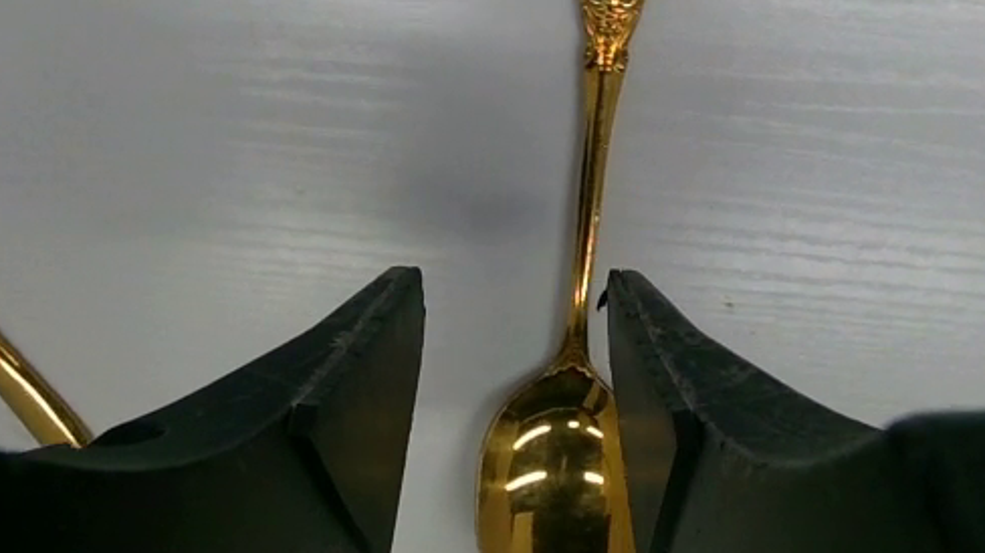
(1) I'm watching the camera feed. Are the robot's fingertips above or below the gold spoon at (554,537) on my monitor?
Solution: above
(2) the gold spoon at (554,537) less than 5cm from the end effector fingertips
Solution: no
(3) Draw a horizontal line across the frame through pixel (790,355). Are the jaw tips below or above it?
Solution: above
